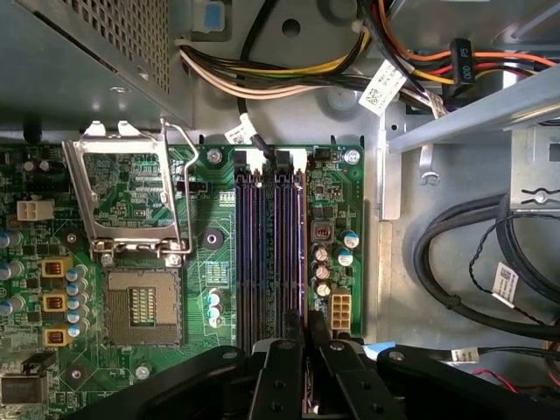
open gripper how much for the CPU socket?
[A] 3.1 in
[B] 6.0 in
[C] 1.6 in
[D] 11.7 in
[C] 1.6 in

